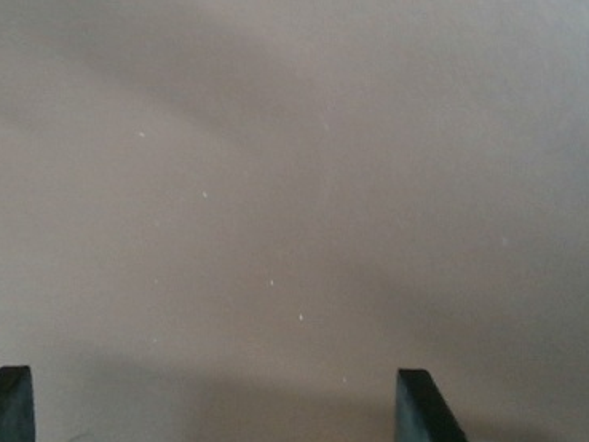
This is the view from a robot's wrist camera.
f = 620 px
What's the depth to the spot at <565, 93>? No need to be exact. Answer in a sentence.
In this image, the depth of the spot at <565, 93> is roughly 27 cm.

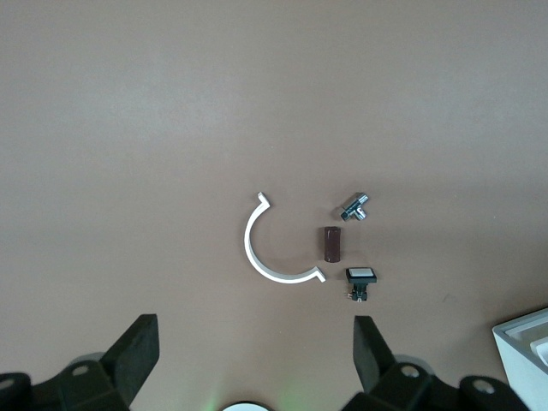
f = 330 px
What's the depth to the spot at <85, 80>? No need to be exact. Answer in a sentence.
In this image, the depth of the spot at <85, 80> is roughly 56 cm.

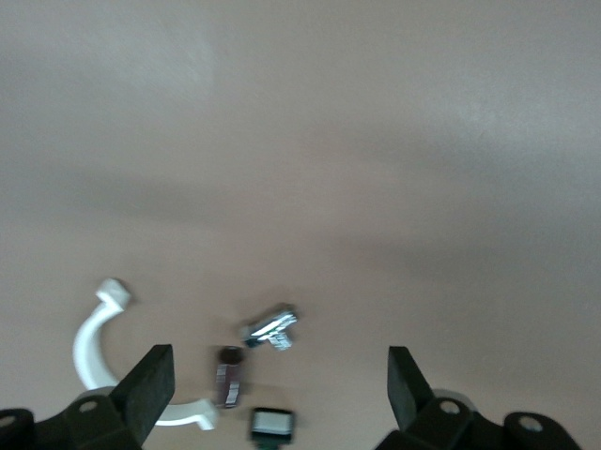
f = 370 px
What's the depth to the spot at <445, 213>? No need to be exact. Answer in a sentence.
In this image, the depth of the spot at <445, 213> is roughly 35 cm.

